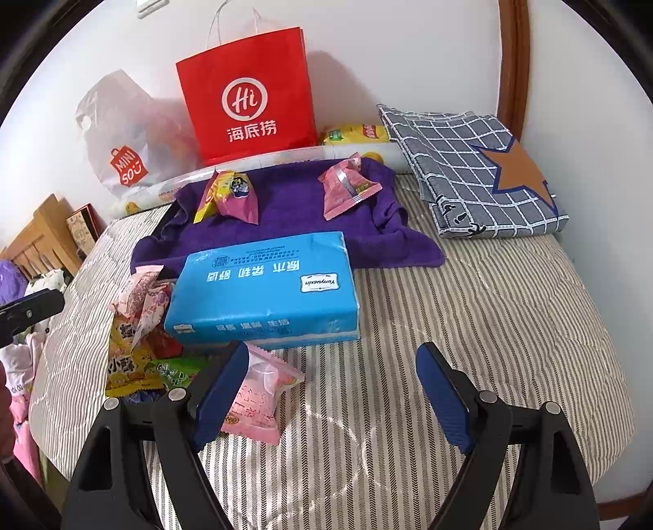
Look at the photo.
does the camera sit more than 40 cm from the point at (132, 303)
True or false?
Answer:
false
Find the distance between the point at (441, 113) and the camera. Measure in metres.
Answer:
0.412 m, roughly.
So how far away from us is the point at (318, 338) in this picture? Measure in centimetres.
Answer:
I'd estimate 19.9 cm.
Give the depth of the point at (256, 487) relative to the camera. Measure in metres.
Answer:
That's 0.131 m.
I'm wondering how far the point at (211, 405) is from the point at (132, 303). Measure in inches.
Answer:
Around 8.5 in, point to point.
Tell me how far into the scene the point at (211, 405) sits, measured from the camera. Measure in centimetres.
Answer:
7.0 cm.
